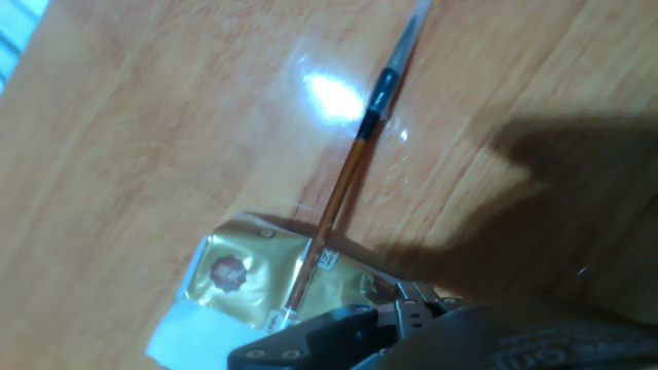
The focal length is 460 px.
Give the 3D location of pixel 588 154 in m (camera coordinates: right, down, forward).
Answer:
(0.140, -0.018, 0.259)

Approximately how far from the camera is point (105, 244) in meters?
0.311

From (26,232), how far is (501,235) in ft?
1.021

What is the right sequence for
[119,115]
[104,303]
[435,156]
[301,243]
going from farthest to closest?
[104,303], [119,115], [435,156], [301,243]

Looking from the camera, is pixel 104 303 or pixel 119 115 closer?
pixel 119 115

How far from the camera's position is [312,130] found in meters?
0.279

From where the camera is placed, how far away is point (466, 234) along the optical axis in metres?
0.274

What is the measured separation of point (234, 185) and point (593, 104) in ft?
0.695

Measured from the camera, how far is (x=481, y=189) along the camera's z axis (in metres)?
0.269

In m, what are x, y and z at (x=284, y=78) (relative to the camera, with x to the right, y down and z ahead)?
(-0.031, -0.065, 0.277)

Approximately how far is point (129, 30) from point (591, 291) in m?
0.316

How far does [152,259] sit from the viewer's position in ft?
1.010

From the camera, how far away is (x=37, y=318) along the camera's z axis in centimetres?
32.8

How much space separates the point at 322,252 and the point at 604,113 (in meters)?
0.171

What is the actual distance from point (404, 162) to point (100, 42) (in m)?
0.202

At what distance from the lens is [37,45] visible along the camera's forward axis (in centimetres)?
29.7

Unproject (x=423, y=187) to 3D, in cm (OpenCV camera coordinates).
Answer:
(5.2, 0.0, 27.4)

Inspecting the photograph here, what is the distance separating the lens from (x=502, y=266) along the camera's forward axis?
0.900 feet

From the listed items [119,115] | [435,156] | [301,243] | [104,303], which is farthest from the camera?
[104,303]

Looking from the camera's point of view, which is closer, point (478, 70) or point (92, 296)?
point (478, 70)

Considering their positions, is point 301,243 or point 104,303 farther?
point 104,303

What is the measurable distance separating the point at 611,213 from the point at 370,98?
149 mm

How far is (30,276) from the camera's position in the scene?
0.324m
